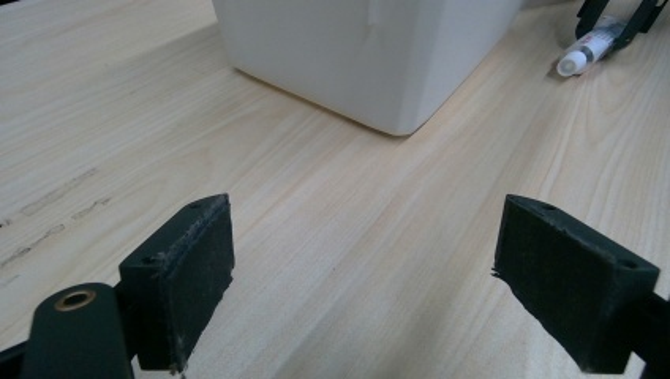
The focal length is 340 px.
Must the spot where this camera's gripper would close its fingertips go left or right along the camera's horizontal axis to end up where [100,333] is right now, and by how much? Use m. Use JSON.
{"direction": "left", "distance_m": 0.046}

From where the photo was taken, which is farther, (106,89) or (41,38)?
(41,38)

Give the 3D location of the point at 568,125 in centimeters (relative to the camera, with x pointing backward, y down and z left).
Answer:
(-22.9, -4.3, -15.7)

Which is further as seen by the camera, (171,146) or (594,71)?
(594,71)

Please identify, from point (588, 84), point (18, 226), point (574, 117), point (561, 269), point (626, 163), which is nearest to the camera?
point (561, 269)

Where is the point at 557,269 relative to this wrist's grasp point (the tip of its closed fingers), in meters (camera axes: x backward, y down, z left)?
(0.038, 0.010, -0.040)

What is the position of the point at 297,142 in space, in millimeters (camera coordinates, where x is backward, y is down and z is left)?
(-221, -30, 24)

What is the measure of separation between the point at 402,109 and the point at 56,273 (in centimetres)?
20.0

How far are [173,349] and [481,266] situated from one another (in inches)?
5.59

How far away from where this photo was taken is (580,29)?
0.894 ft

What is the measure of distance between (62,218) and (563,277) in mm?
226

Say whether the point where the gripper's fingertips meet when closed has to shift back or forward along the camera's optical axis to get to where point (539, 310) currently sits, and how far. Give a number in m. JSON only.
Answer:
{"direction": "back", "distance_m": 0.032}

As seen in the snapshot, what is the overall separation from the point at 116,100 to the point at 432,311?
257 millimetres

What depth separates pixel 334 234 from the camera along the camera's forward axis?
0.18m

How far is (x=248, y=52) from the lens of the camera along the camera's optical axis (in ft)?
0.81

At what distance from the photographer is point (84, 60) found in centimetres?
28.4

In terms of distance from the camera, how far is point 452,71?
0.23m

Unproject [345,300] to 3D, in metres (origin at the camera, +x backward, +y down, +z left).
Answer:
(-0.155, 0.050, -0.005)

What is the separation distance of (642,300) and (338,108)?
0.631 feet

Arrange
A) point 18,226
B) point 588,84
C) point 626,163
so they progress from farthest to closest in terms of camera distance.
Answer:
point 588,84 > point 626,163 > point 18,226

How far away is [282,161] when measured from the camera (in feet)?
0.69

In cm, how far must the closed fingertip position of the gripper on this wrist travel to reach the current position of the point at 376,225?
7.0

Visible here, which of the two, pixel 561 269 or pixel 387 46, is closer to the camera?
pixel 561 269

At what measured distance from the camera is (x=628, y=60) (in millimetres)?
279

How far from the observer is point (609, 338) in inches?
2.58

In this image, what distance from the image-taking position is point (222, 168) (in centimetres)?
20.8

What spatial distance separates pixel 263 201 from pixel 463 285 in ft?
0.37
